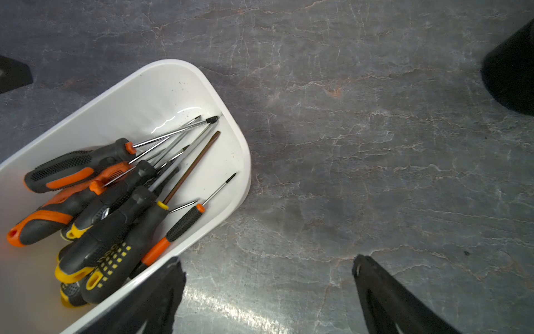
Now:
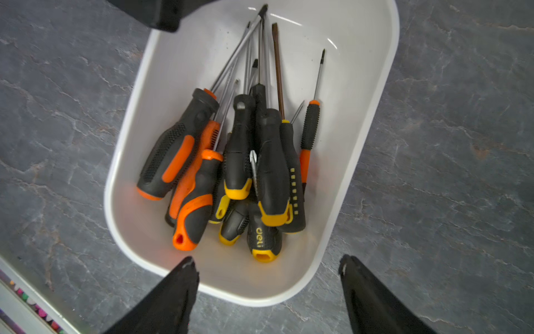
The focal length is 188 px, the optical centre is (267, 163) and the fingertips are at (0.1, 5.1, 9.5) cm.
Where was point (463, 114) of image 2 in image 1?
[308, 73]
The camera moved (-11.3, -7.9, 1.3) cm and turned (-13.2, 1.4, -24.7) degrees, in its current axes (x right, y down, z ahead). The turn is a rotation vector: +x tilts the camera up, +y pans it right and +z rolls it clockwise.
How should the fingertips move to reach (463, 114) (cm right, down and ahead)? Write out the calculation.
Same point in image 1: (308, 73)
Lens distortion: small
Corrected for the turn = (308, 73) rotated by (13.2, -1.4, 24.7) degrees = (357, 44)
Shift in x = 357 − 463 = -106 px
Pixels from centre = 357 − 267 = 90 px
Depth = (focal length × move right − pixels from centre × move ahead) ÷ shift = (188 × (-11.3) − 90 × 1.3) ÷ (-106) = (-2124.4 − 117) ÷ (-106) = -2241.4 ÷ (-106) = 21.1 cm
Right of the camera ≈ 22.2 cm
Down from the camera ≈ -5.1 cm
Offset = (right, down, depth) − fingertips = (22.2, -5.1, 21.1) − (0.1, 5.1, 9.5) = (22.1, -10.2, 11.6) cm
Between the fingers? no
